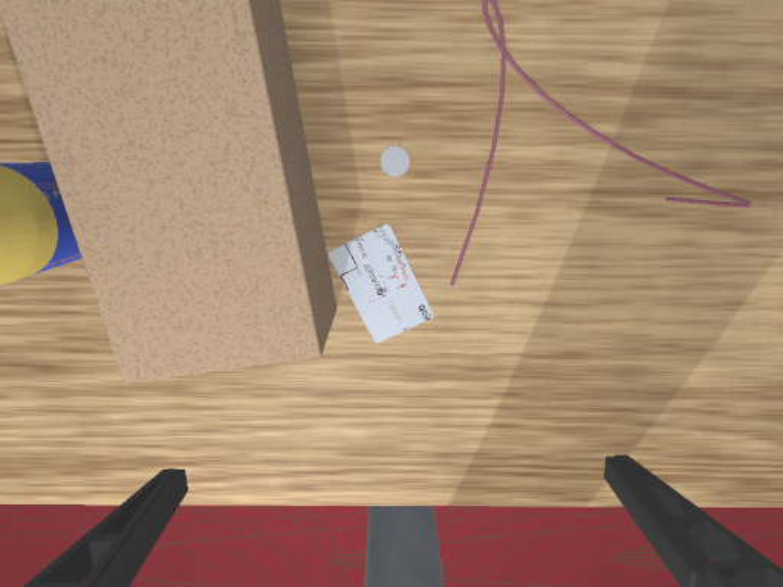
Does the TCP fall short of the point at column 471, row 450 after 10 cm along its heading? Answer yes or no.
Yes
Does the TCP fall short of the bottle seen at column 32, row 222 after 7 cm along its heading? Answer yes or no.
Yes
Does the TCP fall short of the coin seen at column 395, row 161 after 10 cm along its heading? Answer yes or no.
Yes
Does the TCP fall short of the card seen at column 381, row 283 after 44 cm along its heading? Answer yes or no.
No
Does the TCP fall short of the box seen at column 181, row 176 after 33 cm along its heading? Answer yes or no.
No
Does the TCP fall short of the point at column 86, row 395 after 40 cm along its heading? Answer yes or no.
No
